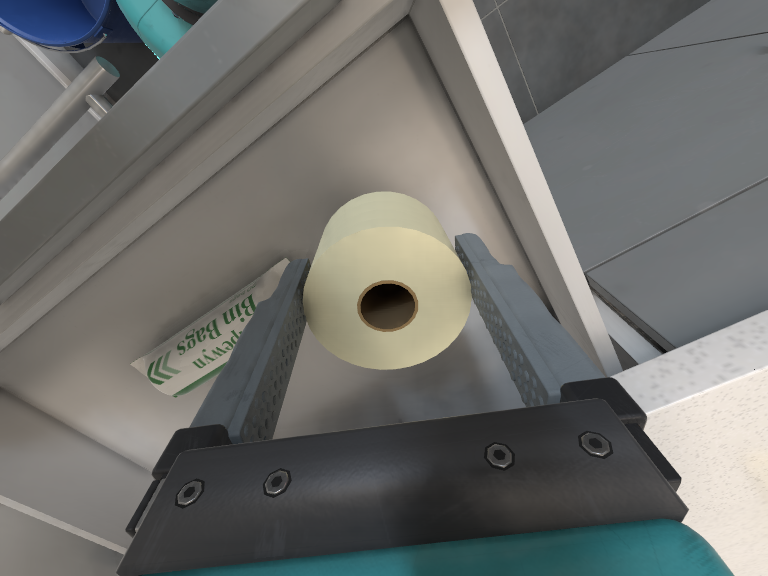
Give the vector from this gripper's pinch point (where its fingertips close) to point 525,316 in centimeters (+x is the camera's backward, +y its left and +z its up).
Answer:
(6.9, -4.2, -2.2)

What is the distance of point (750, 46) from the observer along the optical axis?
472mm

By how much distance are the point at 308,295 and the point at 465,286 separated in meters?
0.066

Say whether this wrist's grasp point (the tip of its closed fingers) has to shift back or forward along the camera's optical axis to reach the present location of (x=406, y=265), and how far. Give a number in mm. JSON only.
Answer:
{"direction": "back", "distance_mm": 35}

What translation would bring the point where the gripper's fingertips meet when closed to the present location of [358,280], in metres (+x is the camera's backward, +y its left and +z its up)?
(0.032, 0.010, -0.010)

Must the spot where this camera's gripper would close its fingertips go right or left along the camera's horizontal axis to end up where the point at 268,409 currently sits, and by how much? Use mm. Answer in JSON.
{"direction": "left", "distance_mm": 33}

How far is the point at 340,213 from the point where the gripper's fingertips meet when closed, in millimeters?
32

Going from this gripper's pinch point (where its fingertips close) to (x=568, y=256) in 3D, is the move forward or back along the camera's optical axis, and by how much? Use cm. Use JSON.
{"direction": "forward", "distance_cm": 3.6}

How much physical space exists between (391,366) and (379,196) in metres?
0.083

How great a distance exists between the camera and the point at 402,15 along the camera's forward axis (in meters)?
0.196

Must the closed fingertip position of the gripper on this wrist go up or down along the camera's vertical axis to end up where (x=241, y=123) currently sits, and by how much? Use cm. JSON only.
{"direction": "up", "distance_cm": 6.7}

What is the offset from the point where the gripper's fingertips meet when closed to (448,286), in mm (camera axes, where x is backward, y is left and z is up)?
(29, -27, -13)

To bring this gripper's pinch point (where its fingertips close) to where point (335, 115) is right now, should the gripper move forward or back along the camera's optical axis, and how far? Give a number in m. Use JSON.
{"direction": "forward", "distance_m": 0.063}

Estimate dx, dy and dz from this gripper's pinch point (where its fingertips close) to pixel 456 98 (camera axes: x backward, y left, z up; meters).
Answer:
(-0.044, -0.046, 0.107)

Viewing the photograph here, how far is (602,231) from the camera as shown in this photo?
0.367 m

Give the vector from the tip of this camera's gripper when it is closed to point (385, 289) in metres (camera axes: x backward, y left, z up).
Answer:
(-0.011, -0.001, -0.014)

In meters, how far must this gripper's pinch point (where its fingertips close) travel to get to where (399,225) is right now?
0.043

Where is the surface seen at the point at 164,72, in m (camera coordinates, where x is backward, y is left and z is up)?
(-0.126, 0.083, 0.082)

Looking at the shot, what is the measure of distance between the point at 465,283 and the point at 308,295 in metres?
0.065

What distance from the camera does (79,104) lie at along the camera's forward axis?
187mm
